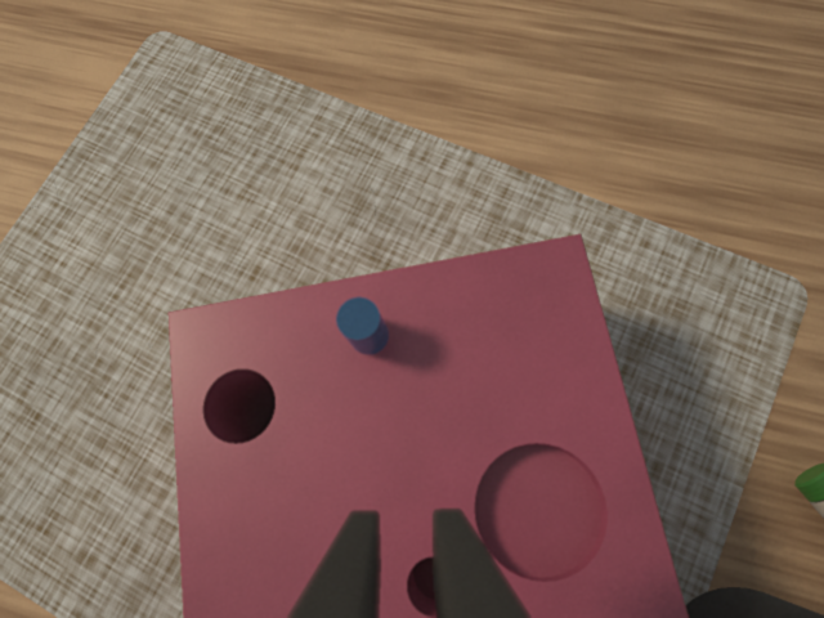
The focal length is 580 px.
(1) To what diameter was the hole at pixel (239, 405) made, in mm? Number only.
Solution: 26
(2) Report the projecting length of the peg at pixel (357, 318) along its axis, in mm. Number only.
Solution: 23
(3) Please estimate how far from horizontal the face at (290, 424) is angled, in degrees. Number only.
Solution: 0
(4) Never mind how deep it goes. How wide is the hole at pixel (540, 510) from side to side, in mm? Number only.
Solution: 41
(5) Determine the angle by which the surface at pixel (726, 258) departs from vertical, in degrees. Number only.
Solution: 89
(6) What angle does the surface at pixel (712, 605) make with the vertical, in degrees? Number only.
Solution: 0
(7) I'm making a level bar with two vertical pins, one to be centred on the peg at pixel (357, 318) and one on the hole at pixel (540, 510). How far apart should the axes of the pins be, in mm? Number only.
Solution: 80
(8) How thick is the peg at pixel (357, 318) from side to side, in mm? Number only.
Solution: 14
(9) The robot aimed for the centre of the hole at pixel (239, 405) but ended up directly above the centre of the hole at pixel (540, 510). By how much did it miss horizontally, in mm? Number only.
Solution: 105
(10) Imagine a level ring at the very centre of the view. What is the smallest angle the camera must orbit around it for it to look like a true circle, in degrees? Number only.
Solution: 17
